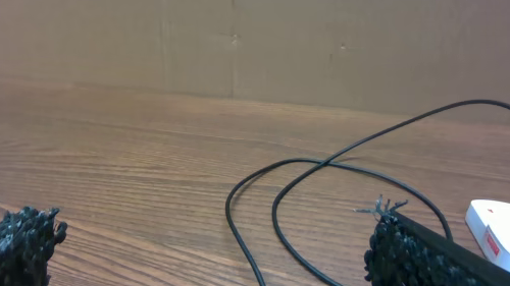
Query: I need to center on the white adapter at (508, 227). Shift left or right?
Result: Right!
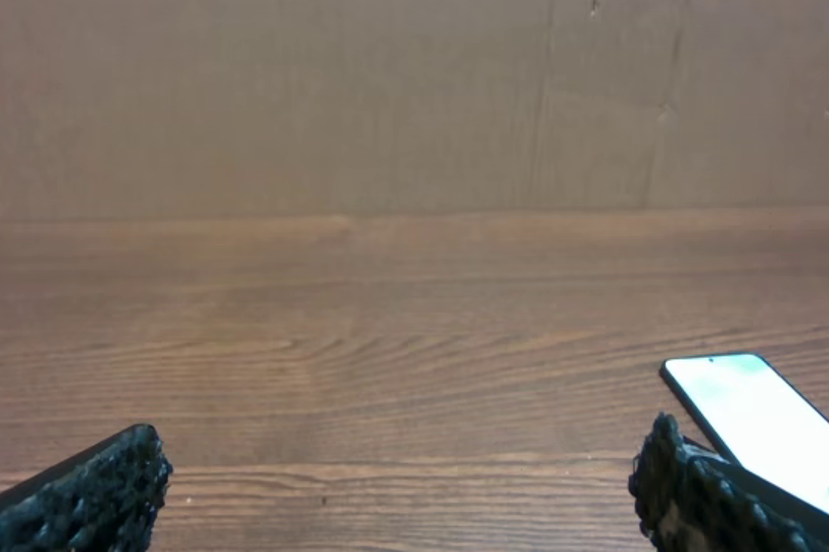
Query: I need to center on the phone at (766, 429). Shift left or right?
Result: Right!
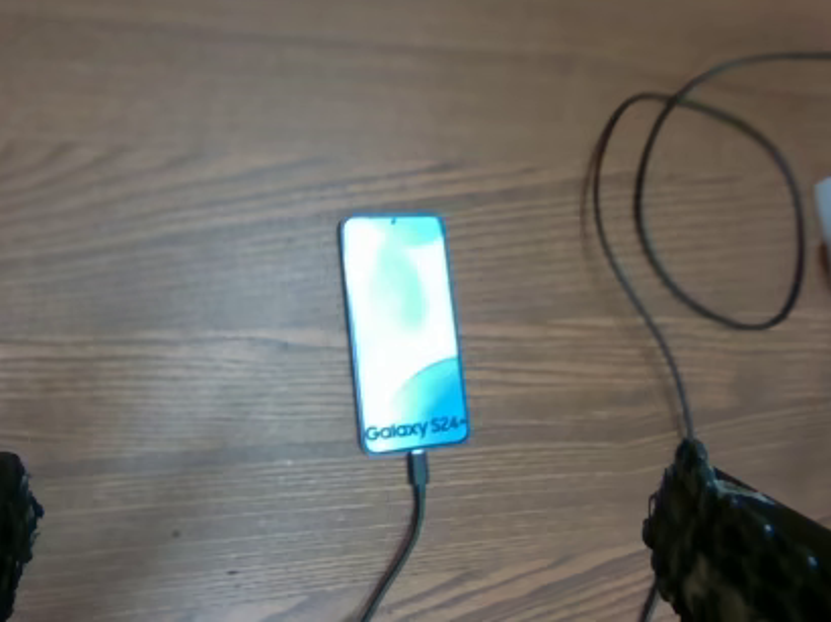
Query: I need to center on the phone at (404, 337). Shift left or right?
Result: Right!
